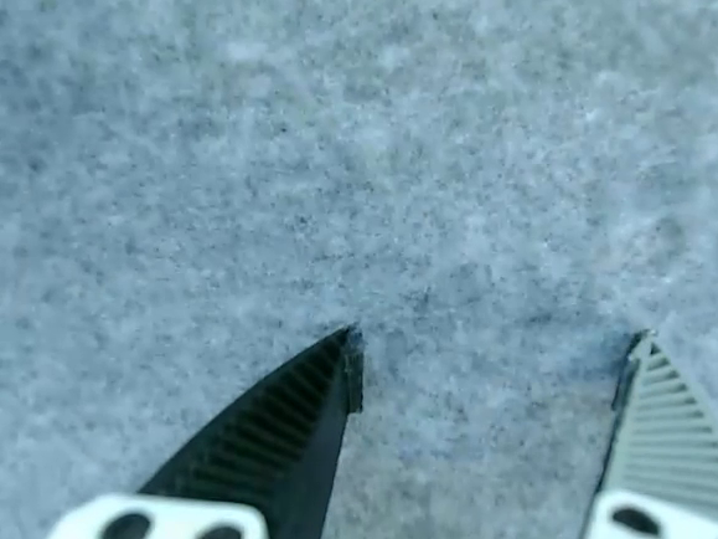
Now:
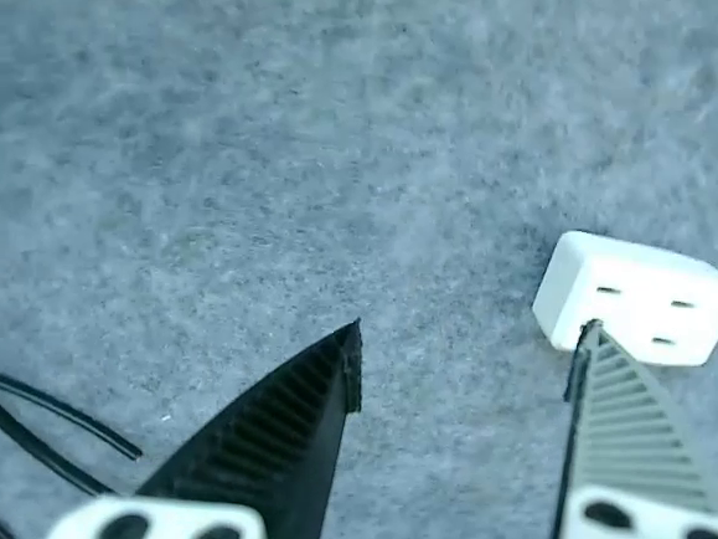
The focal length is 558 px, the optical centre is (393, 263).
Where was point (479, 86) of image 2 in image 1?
[378, 208]
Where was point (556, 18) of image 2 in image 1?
[477, 136]
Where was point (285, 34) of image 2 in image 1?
[136, 119]
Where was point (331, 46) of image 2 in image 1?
[193, 140]
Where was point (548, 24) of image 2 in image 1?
[468, 143]
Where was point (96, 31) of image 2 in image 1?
out of view
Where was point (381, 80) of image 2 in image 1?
[254, 187]
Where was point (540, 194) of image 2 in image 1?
[452, 350]
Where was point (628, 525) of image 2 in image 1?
on the gripper
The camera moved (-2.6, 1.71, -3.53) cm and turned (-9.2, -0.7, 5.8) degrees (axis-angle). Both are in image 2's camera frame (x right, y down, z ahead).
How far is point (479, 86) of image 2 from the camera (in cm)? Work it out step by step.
Match in image 1: (378, 208)
Lens distortion: small
Corrected for the turn = (378, 208) rotated by (9.2, 0.7, -5.8) degrees = (374, 117)
Parallax in x = 374 − 479 = -105 px
Pixels from centre = 374 − 393 = -19 px
Depth = (focal length × move right − pixels from centre × move ahead) ÷ parallax = (558 × (-2.6) − (-19) × (-3.53)) ÷ (-105) = (-1450.8 − 67.07) ÷ (-105) = -1517.87 ÷ (-105) = 14.5 cm
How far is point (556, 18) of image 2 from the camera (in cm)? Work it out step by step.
Match in image 1: (477, 136)
Lens distortion: small
Corrected for the turn = (477, 136) rotated by (9.2, 0.7, -5.8) degrees = (470, 28)
Parallax in x = 470 − 556 = -86 px
Pixels from centre = 470 − 393 = 77 px
Depth = (focal length × move right − pixels from centre × move ahead) ÷ parallax = (558 × (-2.6) − 77 × (-3.53)) ÷ (-86) = (-1450.8 − (-271.81)) ÷ (-86) = -1178.99 ÷ (-86) = 13.7 cm
